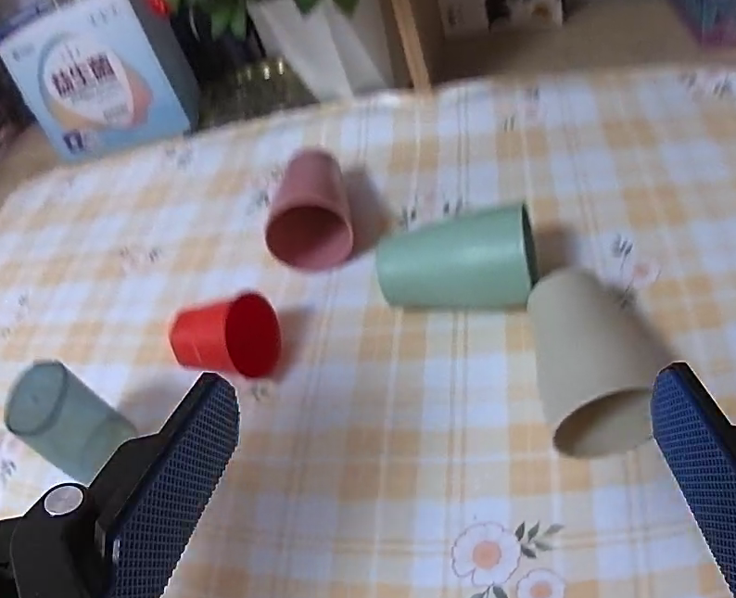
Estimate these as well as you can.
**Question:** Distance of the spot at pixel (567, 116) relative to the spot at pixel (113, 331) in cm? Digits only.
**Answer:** 49.0

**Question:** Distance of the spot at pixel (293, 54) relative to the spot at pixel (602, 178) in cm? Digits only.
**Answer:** 36.3

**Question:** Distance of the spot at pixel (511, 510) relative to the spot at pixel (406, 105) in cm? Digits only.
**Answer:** 43.8

